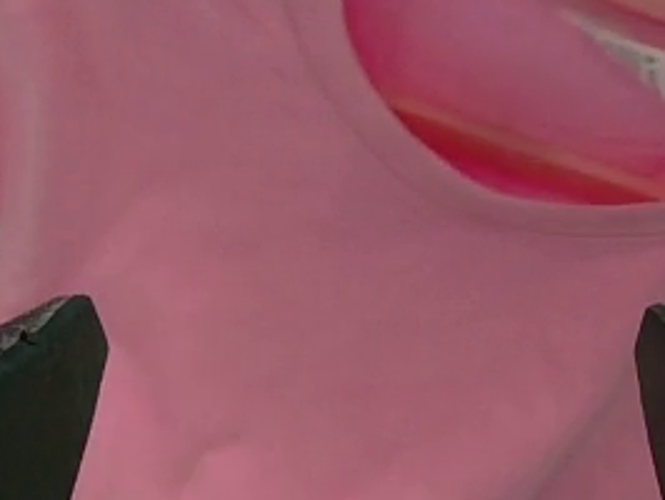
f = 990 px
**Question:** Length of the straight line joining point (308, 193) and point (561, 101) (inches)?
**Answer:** 3.7 in

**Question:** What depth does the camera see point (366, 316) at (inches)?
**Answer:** 14.6 in

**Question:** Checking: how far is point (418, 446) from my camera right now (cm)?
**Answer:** 39.1 cm

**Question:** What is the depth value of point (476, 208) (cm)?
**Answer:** 33.1 cm

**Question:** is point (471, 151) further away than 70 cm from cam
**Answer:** no

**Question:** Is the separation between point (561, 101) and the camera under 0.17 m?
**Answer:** no

